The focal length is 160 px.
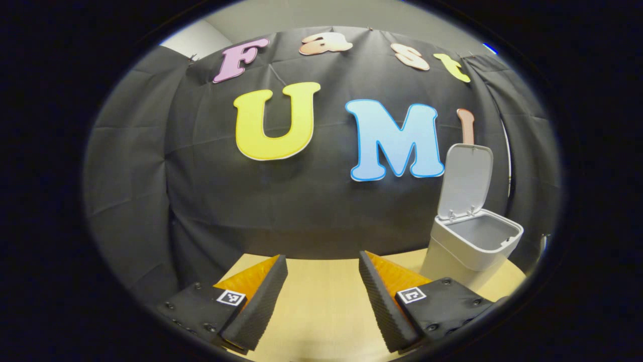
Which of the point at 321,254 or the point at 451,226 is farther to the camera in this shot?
the point at 321,254

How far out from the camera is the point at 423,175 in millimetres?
492

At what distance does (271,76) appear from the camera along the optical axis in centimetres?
49.7

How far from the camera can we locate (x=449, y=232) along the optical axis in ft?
0.784

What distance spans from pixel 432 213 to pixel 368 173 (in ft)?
1.081

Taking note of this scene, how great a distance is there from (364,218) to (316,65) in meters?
0.707

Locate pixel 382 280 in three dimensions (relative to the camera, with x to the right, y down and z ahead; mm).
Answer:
(43, 76, 89)

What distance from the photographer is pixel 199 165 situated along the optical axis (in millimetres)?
550

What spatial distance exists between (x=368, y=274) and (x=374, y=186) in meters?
0.443

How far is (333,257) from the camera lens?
0.573 m

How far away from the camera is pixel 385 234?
0.538 m

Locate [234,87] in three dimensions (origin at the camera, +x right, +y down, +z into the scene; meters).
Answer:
(-0.382, -0.488, 0.506)

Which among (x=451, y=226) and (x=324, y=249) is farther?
(x=324, y=249)

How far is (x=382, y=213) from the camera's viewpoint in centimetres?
52.6

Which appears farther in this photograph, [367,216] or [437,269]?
[367,216]

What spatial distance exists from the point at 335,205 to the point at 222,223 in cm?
48.4

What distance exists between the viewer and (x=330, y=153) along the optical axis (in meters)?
0.524
